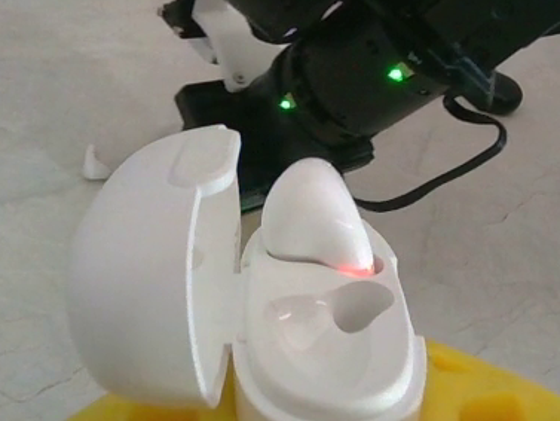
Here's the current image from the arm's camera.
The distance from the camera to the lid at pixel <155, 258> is 58 mm.
